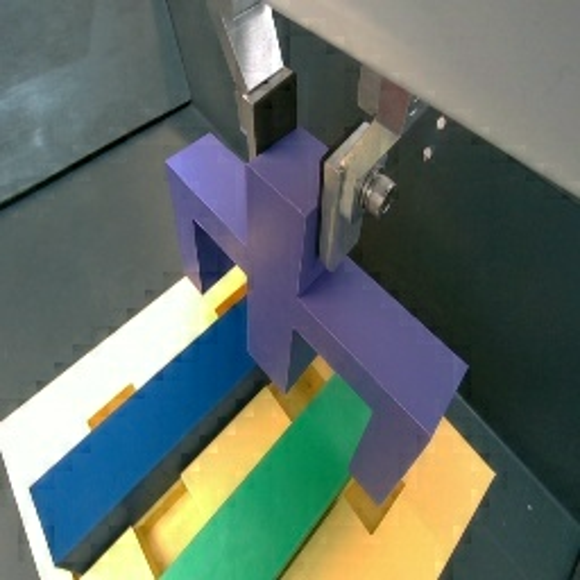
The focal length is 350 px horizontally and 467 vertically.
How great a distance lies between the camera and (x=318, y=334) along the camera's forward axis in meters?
0.15

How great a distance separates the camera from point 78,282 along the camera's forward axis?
1.140 ft

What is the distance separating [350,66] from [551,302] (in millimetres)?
195

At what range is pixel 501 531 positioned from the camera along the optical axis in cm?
25.7

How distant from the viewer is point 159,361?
252 millimetres

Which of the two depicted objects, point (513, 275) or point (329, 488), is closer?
point (329, 488)

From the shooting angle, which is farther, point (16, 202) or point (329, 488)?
point (16, 202)

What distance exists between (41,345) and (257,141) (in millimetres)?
286

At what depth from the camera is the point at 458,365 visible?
136 millimetres

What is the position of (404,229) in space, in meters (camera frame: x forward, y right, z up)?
(0.305, 0.105, 0.039)

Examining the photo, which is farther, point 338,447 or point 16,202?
point 16,202

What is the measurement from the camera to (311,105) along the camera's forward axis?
327 millimetres

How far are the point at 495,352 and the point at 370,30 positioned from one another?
0.862 feet

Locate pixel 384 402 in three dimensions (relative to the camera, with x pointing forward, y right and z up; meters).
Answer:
(0.133, 0.038, -0.032)

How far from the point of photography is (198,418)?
0.680ft

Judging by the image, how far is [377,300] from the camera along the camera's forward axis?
0.15 m

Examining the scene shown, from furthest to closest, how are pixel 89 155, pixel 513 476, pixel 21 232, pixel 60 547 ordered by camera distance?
pixel 89 155 > pixel 21 232 > pixel 513 476 > pixel 60 547

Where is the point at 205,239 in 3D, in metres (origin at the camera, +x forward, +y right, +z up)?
(0.206, -0.046, 0.022)

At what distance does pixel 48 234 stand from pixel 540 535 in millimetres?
489

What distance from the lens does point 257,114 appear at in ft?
0.42

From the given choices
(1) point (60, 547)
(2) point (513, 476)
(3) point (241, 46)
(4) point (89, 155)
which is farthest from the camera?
(4) point (89, 155)

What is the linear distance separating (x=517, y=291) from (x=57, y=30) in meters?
0.51

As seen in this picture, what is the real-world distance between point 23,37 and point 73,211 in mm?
158
